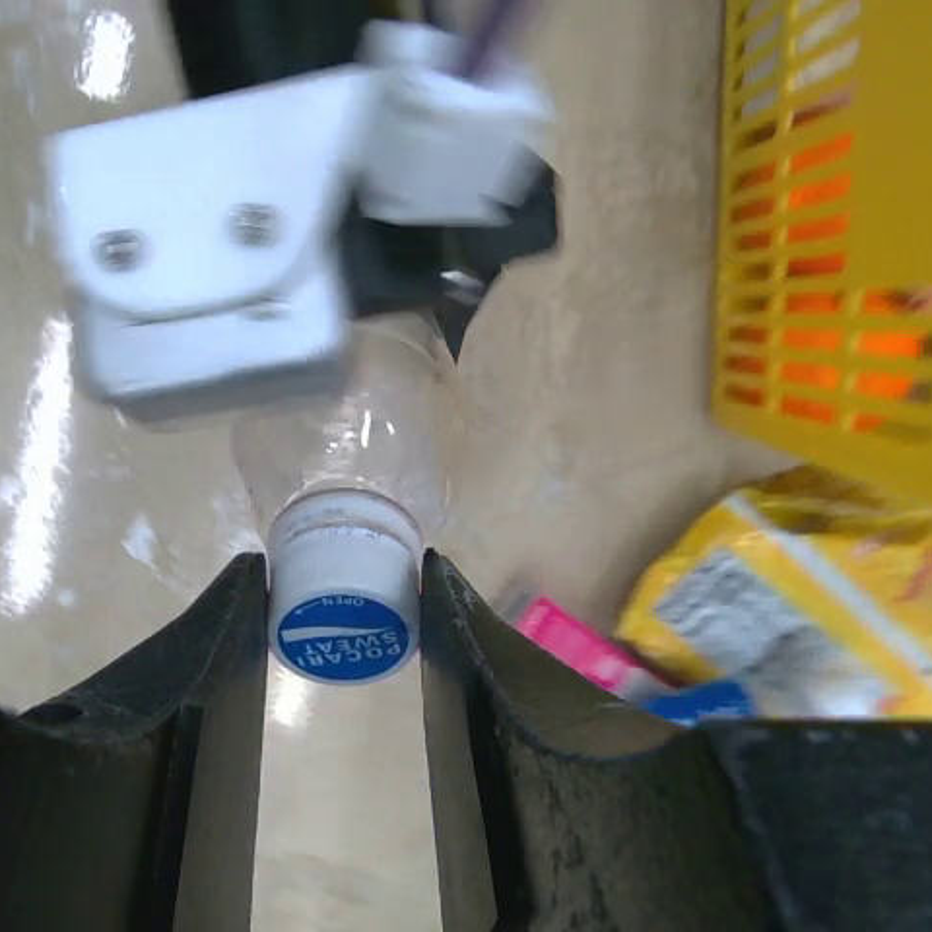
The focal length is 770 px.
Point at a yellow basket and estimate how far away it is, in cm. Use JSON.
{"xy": [835, 369], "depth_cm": 29.9}
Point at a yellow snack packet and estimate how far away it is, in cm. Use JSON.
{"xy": [810, 587], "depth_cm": 38.7}
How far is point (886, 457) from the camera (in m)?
0.273
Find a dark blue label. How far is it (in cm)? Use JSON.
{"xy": [340, 639], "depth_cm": 13.0}
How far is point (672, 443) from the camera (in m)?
0.410
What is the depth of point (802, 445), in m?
0.324
